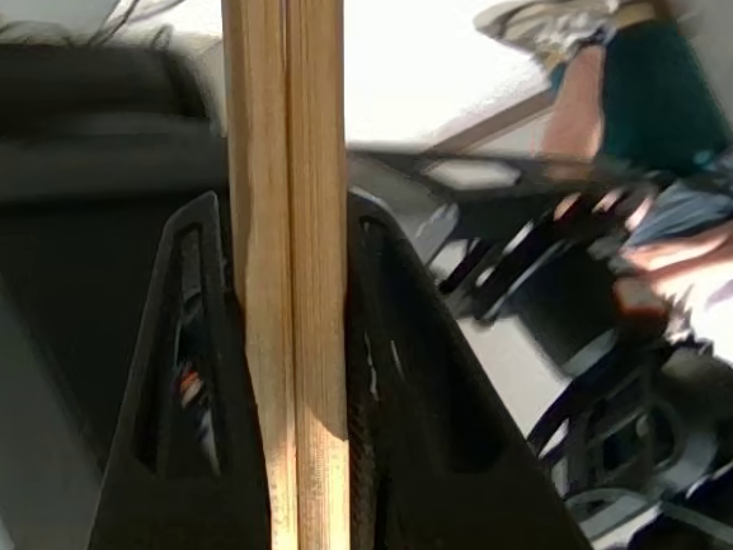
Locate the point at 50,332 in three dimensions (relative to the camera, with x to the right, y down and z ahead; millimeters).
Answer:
(-110, 20, 269)

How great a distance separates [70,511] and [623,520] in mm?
371

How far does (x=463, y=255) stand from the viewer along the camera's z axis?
0.507m

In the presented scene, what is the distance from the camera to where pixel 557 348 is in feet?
1.798

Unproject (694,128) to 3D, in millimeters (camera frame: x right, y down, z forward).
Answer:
(710, -325, 1972)

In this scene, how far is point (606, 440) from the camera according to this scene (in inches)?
21.09

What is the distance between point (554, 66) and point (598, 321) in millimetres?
1657

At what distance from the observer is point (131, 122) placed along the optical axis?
37.5 centimetres

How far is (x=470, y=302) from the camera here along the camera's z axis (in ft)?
1.855

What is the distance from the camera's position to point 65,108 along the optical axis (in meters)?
0.371

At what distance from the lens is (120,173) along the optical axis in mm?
329

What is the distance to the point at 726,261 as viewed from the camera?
232.9 centimetres

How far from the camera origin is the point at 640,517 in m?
0.533

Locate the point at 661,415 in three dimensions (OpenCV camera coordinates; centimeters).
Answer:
(16.6, 8.2, 51.2)
